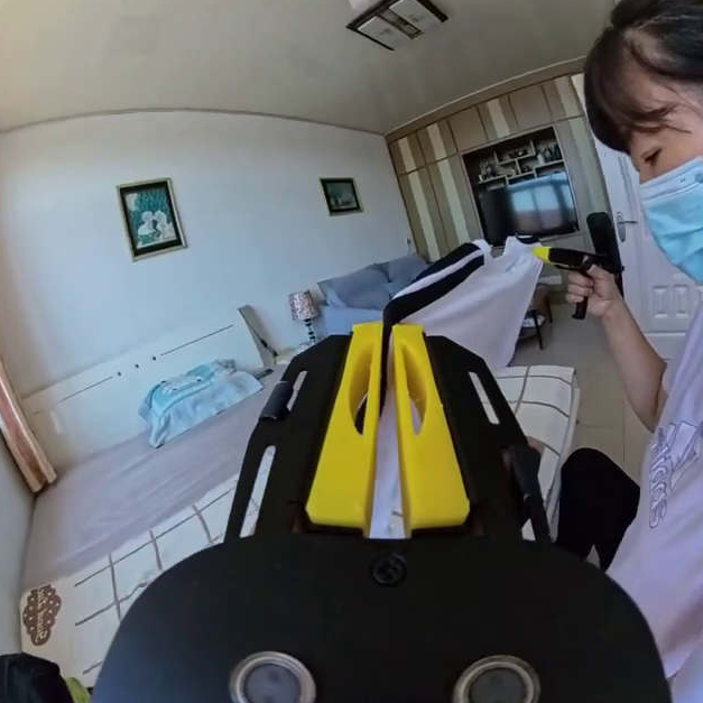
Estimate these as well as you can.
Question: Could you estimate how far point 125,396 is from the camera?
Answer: 1.99 m

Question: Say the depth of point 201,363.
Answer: 2.39 m

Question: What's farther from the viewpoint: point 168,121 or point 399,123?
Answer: point 399,123

